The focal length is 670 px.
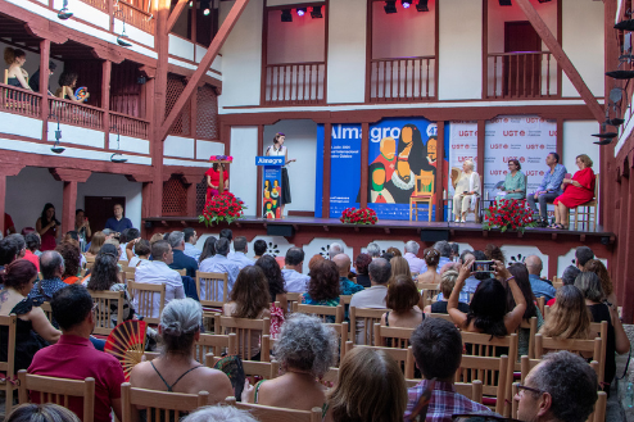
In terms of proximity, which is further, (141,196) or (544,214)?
(141,196)

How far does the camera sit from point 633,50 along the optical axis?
7.85 m

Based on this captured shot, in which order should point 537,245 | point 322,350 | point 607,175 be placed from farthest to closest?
1. point 607,175
2. point 537,245
3. point 322,350

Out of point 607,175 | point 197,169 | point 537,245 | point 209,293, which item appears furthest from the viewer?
point 197,169

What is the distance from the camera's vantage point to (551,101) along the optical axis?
46.7 feet

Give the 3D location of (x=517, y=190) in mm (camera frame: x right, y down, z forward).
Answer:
(3550, -368, 12031)

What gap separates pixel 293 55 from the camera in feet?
56.3

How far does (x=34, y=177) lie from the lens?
555 inches

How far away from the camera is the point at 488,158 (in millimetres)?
14874

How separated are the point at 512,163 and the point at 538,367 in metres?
10.2

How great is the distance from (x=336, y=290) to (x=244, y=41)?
42.2ft

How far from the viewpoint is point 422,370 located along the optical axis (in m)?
2.67

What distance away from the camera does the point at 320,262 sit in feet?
17.1

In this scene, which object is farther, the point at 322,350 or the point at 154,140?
the point at 154,140

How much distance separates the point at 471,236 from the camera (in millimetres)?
11286

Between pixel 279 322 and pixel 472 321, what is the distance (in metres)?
1.21

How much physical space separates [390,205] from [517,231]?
4.72 m

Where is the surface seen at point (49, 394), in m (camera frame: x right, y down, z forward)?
(-1.12, 0.77, 2.81)

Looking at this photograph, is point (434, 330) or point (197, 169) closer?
point (434, 330)

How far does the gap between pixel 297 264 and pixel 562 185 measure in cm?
674

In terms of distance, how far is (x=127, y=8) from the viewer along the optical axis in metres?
13.7

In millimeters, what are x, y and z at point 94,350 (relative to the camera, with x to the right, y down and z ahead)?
(-992, 623, 2983)

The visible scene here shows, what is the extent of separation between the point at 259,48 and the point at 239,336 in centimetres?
1337
